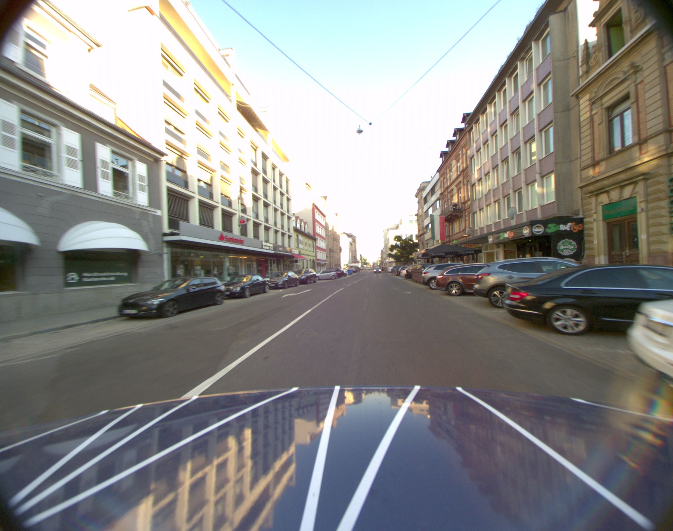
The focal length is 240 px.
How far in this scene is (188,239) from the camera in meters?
14.2

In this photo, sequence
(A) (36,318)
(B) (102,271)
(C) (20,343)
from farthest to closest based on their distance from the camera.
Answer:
(B) (102,271), (A) (36,318), (C) (20,343)

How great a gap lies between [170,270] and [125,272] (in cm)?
256

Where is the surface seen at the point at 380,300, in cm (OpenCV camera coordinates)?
(211, 159, 1180)

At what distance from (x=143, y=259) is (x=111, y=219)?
7.64 ft

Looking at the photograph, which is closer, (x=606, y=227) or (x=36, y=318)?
(x=36, y=318)

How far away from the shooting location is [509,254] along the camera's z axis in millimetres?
20243

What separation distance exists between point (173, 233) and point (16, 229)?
24.0ft

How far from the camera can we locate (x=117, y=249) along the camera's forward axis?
10018 mm

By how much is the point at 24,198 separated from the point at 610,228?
24048 mm

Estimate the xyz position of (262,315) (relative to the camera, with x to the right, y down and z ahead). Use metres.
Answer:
(-2.82, 1.77, 8.80)

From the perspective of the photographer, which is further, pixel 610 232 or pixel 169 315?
pixel 610 232

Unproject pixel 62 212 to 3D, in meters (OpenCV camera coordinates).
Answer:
(-10.84, -2.20, 9.30)

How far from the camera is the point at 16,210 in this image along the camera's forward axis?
8087mm

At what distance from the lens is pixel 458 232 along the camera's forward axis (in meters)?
30.3

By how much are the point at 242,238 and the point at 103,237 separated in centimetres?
1061

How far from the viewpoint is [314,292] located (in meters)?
16.7

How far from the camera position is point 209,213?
19.0 metres

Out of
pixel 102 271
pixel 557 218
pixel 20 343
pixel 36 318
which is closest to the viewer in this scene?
pixel 20 343

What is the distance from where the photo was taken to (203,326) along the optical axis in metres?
7.49

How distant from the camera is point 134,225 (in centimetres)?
1212

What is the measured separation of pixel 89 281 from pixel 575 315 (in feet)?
54.2

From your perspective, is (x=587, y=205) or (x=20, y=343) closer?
(x=20, y=343)
